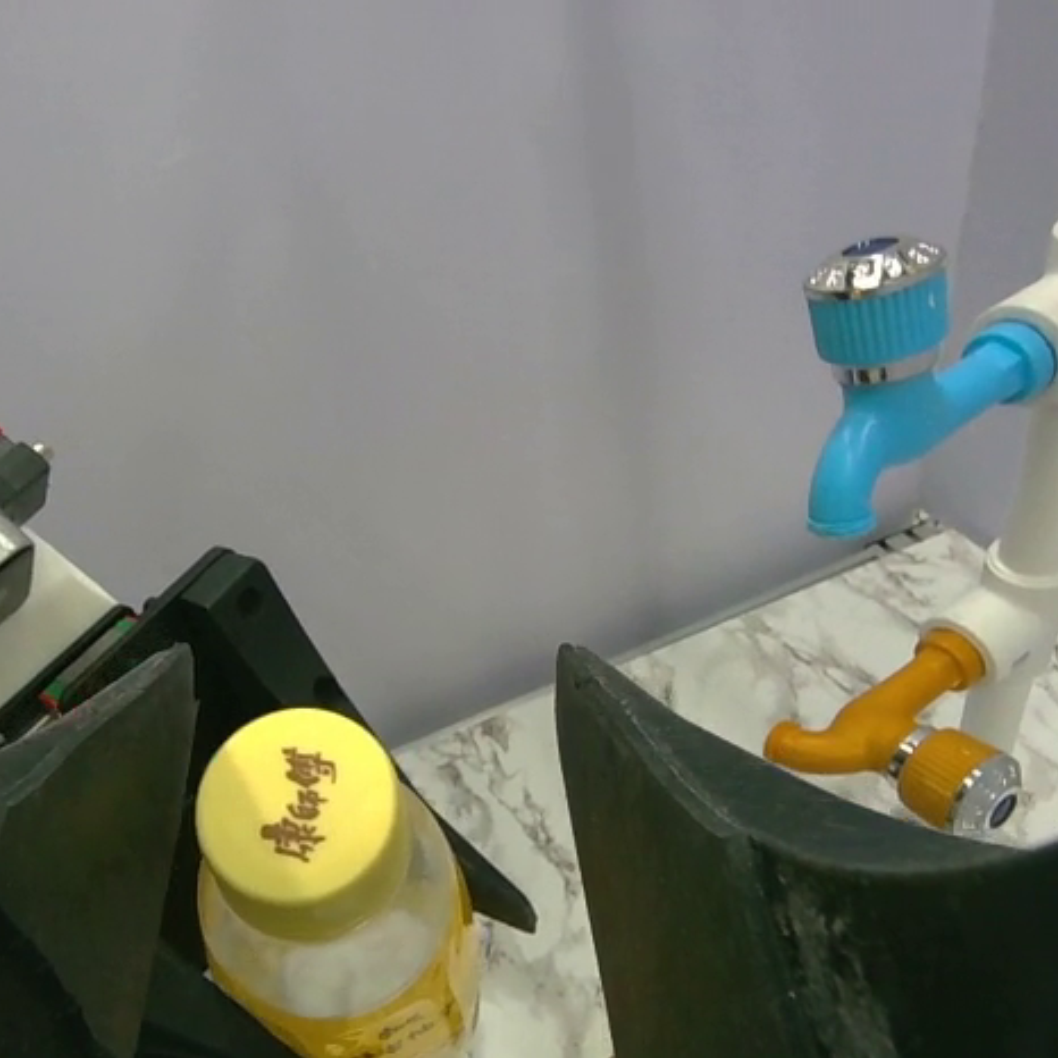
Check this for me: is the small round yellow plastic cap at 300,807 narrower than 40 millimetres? yes
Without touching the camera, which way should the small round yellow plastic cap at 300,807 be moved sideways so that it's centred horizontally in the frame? right
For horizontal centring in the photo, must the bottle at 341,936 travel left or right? right
